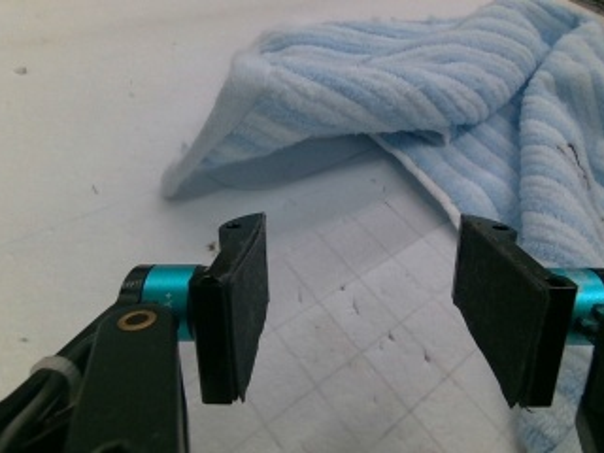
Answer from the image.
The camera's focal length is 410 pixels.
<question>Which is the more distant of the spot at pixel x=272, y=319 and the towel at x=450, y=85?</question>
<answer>towel at x=450, y=85</answer>
